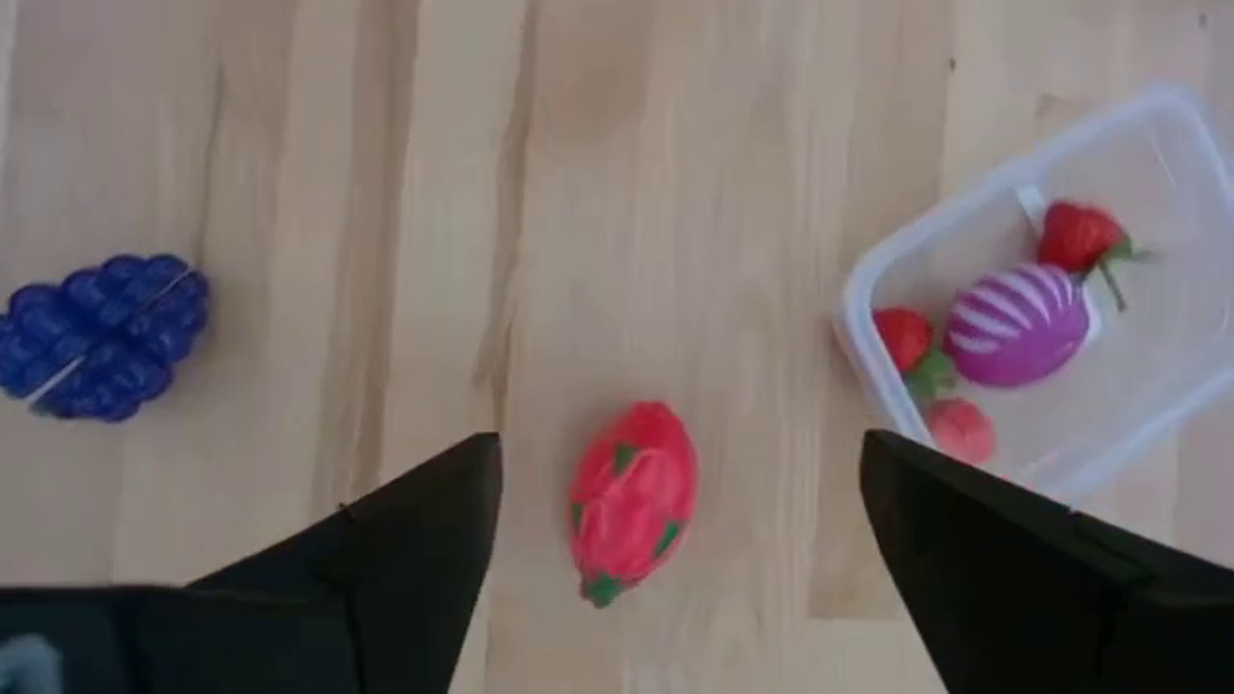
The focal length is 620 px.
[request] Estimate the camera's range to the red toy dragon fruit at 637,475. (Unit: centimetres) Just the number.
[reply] 22.1
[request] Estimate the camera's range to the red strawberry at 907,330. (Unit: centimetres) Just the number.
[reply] 25.0
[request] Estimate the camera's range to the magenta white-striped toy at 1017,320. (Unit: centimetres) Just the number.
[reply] 24.2
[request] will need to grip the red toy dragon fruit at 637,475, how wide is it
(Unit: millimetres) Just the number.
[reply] 45
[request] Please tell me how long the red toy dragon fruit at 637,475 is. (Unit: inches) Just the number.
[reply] 2.5
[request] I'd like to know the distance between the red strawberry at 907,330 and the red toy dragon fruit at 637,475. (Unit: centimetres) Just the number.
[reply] 12.5
